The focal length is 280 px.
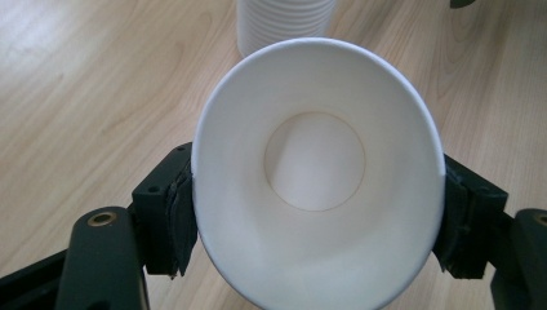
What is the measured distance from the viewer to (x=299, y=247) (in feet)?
0.33

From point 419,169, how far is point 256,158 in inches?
2.55

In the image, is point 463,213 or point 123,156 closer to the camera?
point 463,213

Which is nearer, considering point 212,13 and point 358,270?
point 358,270

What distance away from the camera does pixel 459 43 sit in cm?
27.6

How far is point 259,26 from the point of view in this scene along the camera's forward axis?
0.19 m

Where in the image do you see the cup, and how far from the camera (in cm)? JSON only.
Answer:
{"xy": [319, 175], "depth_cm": 13.0}

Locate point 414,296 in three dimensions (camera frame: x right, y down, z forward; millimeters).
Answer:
(96, 96, 189)

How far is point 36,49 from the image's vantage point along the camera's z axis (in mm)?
224

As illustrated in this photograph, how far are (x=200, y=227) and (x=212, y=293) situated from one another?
0.388ft

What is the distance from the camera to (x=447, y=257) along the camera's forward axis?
0.249ft

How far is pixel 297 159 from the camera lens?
0.13 m

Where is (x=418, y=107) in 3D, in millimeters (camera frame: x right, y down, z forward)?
(41, -13, 79)

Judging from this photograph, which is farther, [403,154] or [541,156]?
[541,156]

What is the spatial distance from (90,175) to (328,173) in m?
0.17

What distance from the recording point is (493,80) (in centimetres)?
26.4

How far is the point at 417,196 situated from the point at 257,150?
65mm

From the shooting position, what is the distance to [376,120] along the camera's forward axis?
0.320 ft
